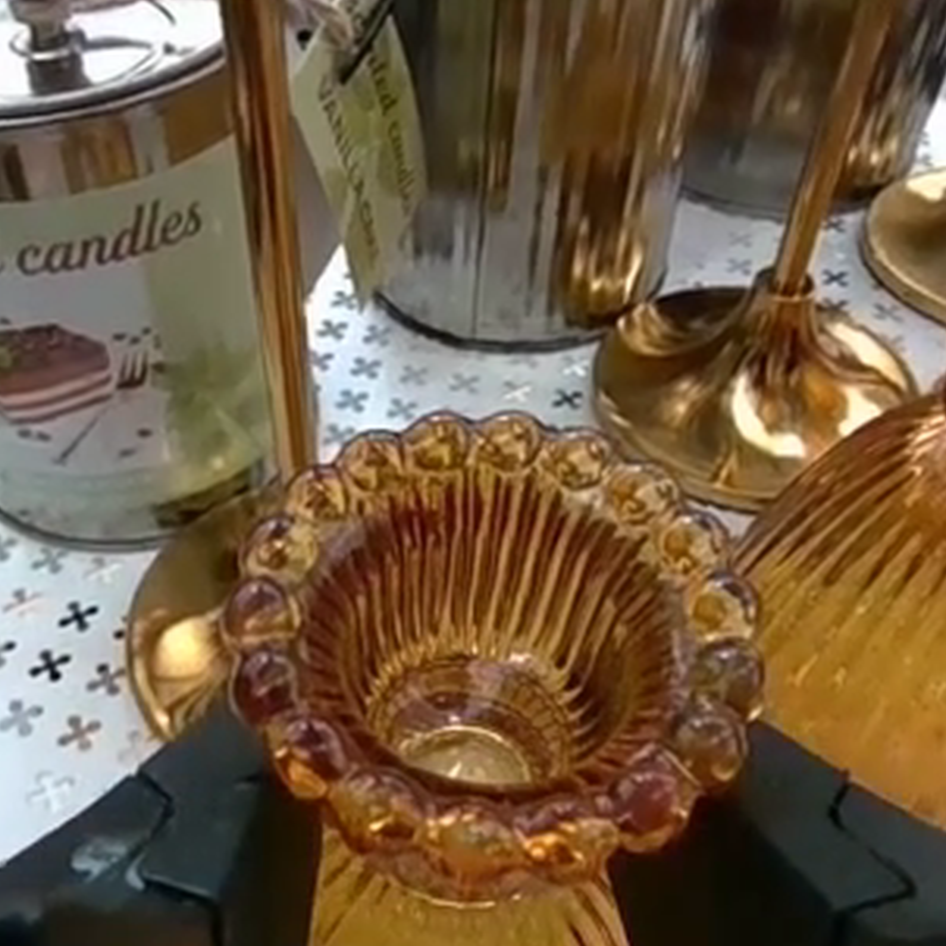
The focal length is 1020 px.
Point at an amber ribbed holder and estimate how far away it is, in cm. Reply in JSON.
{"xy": [493, 609], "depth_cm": 9.3}
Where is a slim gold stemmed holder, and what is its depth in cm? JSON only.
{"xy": [916, 220], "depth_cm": 23.4}
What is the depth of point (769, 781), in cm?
7.4
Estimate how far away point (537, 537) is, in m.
0.09
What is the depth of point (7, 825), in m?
0.16
